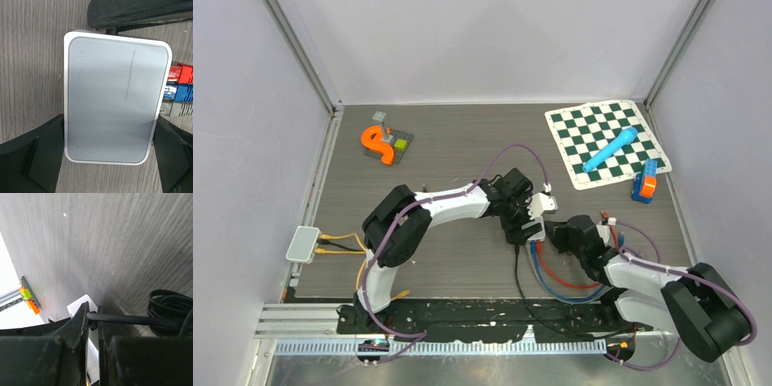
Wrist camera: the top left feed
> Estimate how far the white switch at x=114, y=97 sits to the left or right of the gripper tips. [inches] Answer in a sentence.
The off-center distance of the white switch at x=114, y=97 from the gripper centerline is 0.2 in right.
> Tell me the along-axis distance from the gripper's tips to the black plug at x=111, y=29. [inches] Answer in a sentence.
Depth-wise, along the approach, the black plug at x=111, y=29 lies in front of the fingers by 0.9 in.
